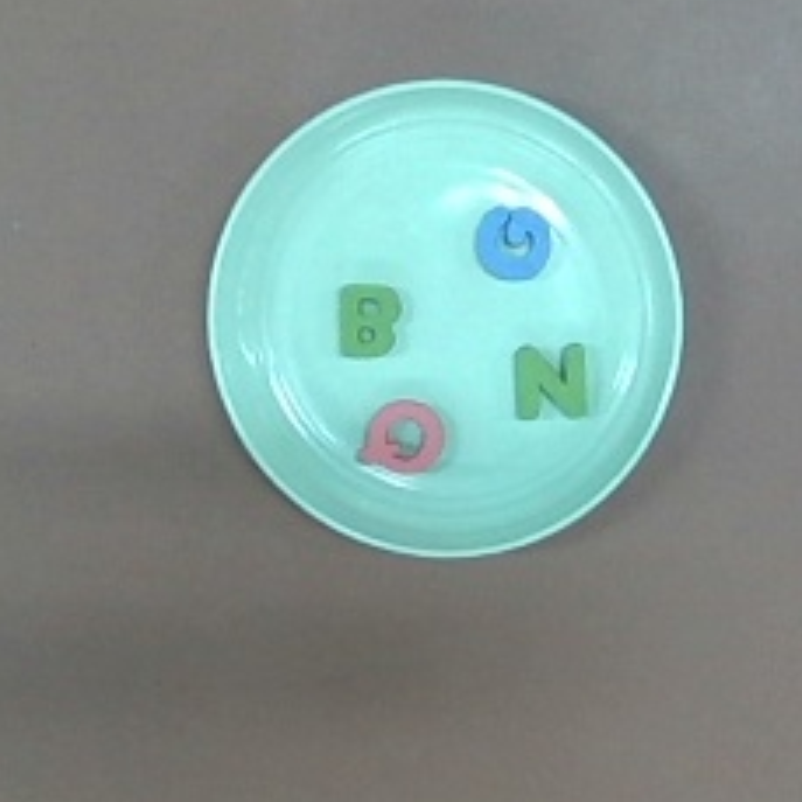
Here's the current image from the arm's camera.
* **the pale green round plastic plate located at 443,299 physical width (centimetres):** 19.8
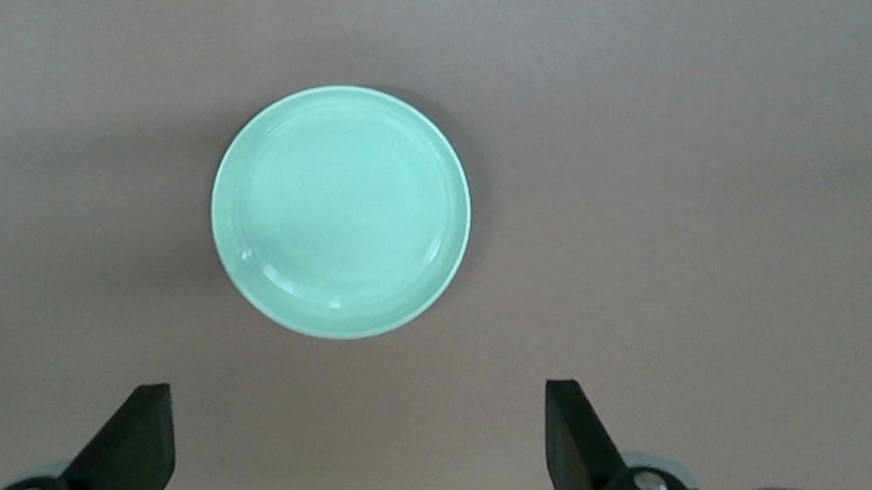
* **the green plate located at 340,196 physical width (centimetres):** 19.8
